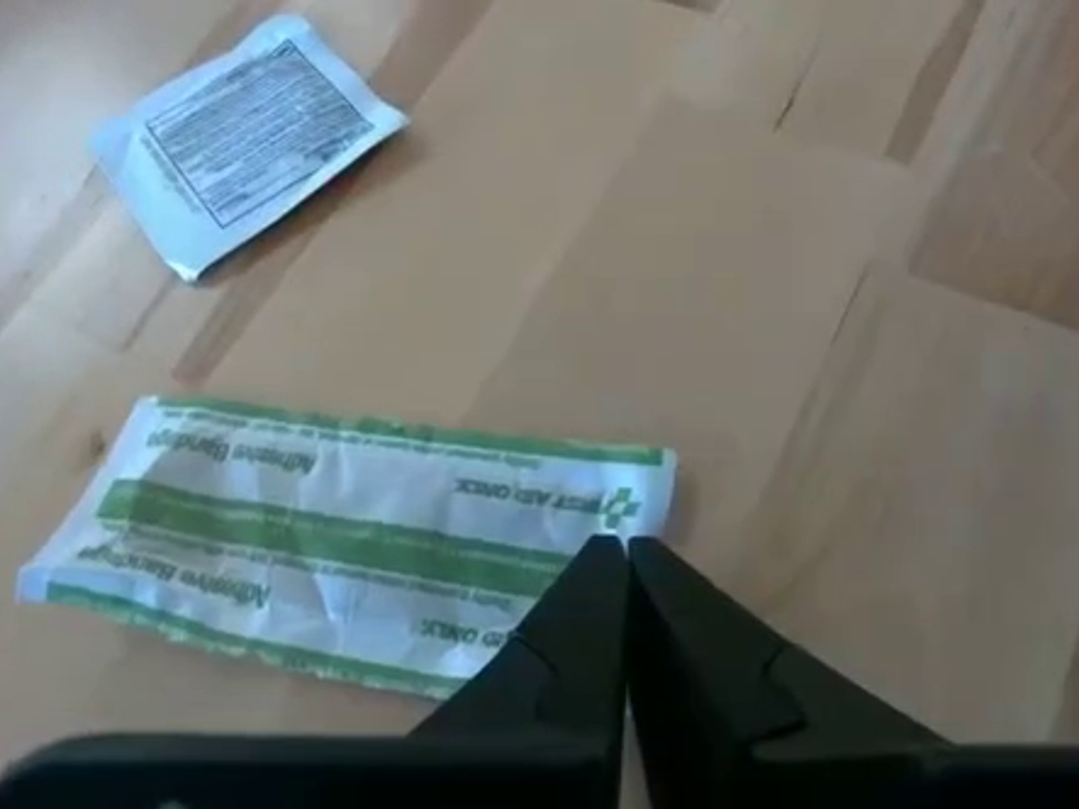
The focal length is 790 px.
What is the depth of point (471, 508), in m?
0.124
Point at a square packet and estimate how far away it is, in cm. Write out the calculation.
Pixel: (247, 137)
Edge pixels: (133, 215), (345, 64)
Apparent span = sqrt((345 - 133)^2 + (215 - 64)^2) = 260 px
True span ≈ 5.4 cm
Distance from the camera = focal length * true span / apparent span = 790 * 5.4 / 260 = 16.4 cm
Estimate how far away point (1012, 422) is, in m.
0.121
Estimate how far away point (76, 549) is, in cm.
12.8
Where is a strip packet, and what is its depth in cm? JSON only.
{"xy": [351, 534], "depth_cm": 12.4}
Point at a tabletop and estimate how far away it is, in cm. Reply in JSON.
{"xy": [948, 439], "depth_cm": 12.1}
